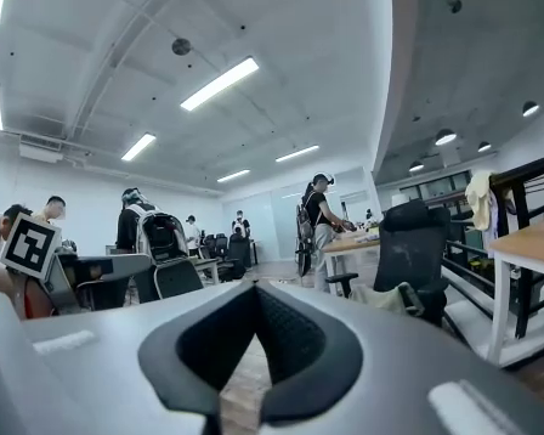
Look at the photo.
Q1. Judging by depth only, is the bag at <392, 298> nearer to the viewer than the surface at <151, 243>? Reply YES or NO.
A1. YES.

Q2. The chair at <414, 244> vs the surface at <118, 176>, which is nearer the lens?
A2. The chair at <414, 244> is closest.

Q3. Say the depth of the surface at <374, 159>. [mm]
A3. Maybe 3843 millimeters.

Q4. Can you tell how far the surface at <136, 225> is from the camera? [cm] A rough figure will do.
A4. It's roughly 112 centimeters from the lens.

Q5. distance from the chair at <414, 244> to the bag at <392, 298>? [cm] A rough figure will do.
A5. roughly 46 centimeters

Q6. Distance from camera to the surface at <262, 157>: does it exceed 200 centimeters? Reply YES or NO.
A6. YES.

